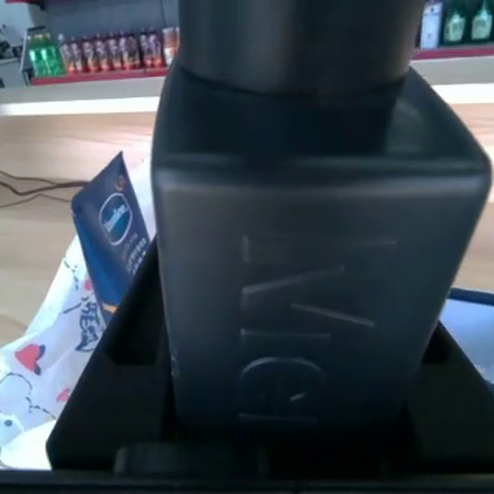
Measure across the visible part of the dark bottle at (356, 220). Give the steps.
Actual span ≈ 3.6 cm
Edge pixels: (157, 220), (476, 220)
Span in the image = 476 - 157 = 319 px
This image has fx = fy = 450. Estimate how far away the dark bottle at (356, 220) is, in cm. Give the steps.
Depth = focal length * actual span / span in the image = 450 * 3.6 / 319 = 5.1 cm
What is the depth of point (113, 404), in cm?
7.2
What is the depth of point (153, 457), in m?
0.064
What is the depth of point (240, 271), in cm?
5.5
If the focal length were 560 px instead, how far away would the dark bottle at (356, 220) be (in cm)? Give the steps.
Depth = focal length * actual span / span in the image = 560 * 3.6 / 319 = 6.3 cm
